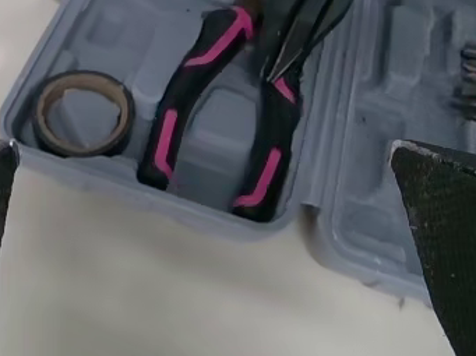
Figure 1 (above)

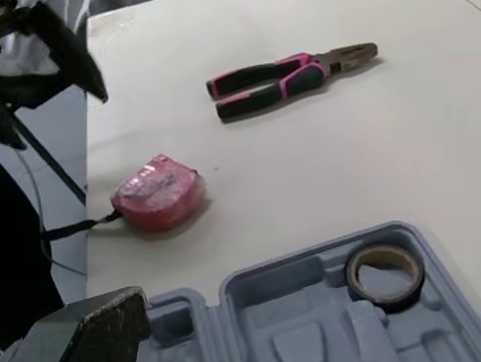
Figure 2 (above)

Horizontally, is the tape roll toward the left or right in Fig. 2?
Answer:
right
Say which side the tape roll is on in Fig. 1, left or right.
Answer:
left
